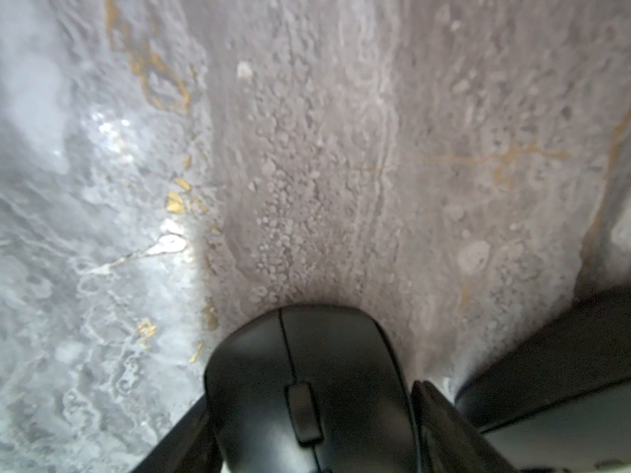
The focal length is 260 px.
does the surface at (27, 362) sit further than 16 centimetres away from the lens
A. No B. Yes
A
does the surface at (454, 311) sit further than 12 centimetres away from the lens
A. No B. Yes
A
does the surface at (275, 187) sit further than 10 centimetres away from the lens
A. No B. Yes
A
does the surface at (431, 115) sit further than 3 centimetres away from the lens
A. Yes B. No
A
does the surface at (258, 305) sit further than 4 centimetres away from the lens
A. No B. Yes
B
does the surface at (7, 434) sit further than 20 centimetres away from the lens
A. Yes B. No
B
